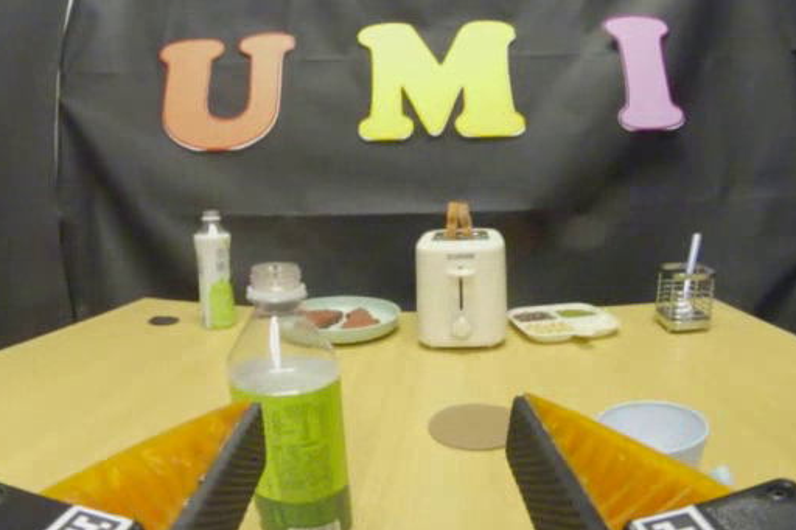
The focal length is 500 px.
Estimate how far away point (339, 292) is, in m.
0.95
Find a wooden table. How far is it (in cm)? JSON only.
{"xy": [39, 401], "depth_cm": 38.6}
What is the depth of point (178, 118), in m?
0.97
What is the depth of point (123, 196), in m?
0.93
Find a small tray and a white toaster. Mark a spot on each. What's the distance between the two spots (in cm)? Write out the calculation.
Small tray: at (565, 322), depth ~ 69.3 cm
White toaster: at (460, 288), depth ~ 64.8 cm
Offset in the image plane ~ 17.9 cm
Depth offset = 69.3 - 64.8 = 4.5 cm
Straight-line distance = sqrt(offset in the image plane**2 + depth offset**2) = sqrt(17.9**2 + 4.5**2) = 18.5 cm
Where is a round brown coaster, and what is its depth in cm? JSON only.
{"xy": [470, 426], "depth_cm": 40.3}
